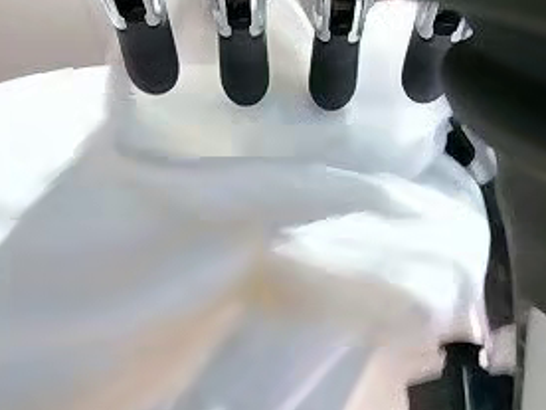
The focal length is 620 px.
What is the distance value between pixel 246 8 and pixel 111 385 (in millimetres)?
126

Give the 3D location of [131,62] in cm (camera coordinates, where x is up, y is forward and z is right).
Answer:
(3.7, 16.1, -3.7)

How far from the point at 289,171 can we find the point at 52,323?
8.8cm

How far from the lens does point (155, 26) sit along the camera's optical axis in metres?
0.16

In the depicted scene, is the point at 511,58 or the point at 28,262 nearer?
the point at 511,58

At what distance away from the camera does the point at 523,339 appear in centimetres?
7.7

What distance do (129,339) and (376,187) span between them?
93 millimetres

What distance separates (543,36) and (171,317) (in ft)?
0.52

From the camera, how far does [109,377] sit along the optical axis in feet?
0.66

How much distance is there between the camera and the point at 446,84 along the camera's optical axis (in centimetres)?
6.7

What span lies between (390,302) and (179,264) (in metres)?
0.07

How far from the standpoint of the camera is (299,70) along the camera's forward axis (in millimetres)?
180

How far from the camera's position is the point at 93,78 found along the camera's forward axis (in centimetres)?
18.1

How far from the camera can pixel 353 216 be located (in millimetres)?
193

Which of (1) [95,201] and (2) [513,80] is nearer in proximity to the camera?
(2) [513,80]

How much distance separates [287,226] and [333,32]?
0.200 ft

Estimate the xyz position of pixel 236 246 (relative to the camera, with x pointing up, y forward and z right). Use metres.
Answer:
(-0.013, 0.191, -0.011)

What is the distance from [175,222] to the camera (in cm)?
18.8

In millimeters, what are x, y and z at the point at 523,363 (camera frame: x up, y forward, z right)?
(-21, 81, 33)

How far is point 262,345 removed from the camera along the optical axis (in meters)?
0.20
